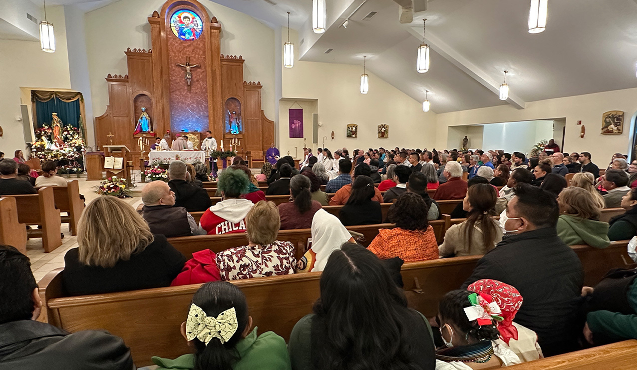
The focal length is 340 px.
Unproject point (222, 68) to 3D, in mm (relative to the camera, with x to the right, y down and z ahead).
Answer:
(-3499, -4267, 12484)

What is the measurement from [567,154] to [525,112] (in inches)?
96.6

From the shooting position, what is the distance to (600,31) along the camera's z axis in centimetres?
638

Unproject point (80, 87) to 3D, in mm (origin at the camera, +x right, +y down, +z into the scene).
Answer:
(-7622, -3105, 10906)

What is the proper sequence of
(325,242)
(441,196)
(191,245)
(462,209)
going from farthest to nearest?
1. (441,196)
2. (462,209)
3. (191,245)
4. (325,242)

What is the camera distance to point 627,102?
7594 millimetres

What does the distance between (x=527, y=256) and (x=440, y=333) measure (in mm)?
546

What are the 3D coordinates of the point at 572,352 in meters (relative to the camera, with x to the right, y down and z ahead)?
(0.85, 0.56, 1.14)

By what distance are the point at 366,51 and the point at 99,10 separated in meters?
8.97

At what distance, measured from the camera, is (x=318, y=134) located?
13.2 m

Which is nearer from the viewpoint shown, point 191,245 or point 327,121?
point 191,245

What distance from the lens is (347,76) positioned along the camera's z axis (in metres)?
13.2

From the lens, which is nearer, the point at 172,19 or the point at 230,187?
the point at 230,187

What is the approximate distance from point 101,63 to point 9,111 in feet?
9.95

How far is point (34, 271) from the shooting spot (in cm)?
350

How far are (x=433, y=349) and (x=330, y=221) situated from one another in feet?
3.44

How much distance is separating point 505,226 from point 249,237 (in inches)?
64.9

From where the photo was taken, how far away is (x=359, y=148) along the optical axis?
45.3ft

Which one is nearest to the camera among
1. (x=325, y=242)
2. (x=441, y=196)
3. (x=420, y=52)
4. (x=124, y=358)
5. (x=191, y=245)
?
(x=124, y=358)

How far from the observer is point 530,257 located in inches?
58.6

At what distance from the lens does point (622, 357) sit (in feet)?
3.76

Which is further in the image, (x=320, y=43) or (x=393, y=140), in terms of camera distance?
(x=393, y=140)

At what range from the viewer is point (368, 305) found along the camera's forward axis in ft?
3.04
